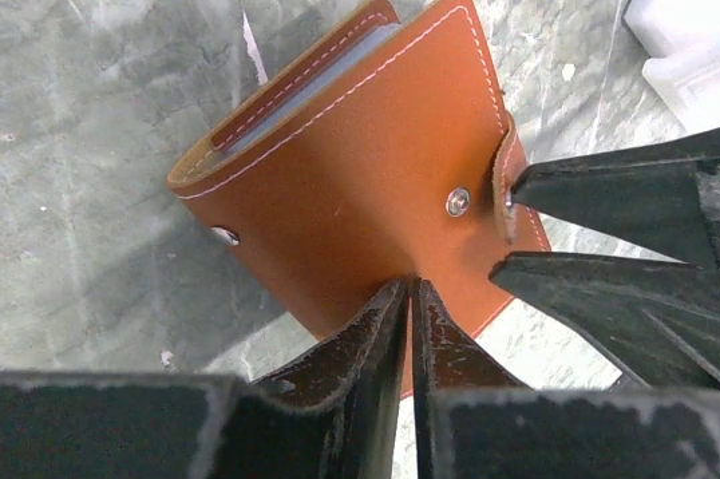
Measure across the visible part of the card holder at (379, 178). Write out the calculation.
Physical size ~ 7.8 cm
Opposite edges: (273, 292), (500, 99)
Size in pixels = sqrt((500 - 273)**2 + (292 - 99)**2) = 298 px
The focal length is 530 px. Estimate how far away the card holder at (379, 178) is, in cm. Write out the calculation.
Depth = focal length * physical size / size in pixels = 530 * 7.8 / 298 = 13.9 cm
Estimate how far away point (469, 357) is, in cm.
8.8
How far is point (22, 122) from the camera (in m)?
0.094
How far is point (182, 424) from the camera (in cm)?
3.1
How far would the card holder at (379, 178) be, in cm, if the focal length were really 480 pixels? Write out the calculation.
Depth = focal length * physical size / size in pixels = 480 * 7.8 / 298 = 12.6 cm
